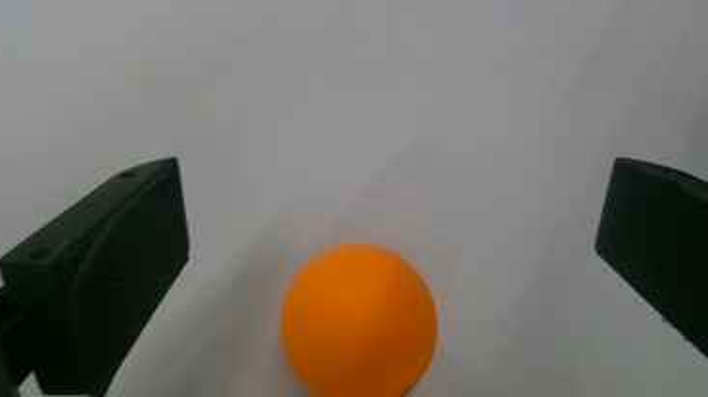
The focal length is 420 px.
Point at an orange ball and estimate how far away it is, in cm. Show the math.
Location: (359, 319)
Edges: (281, 320), (436, 320)
Apparent size = 436 - 281 = 155 px
Actual size: about 3.8 cm
Depth = focal length * actual size / apparent size = 420 * 3.8 / 155 = 10.3 cm
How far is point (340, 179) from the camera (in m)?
0.15
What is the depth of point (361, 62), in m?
0.18
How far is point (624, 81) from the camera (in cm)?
19.9
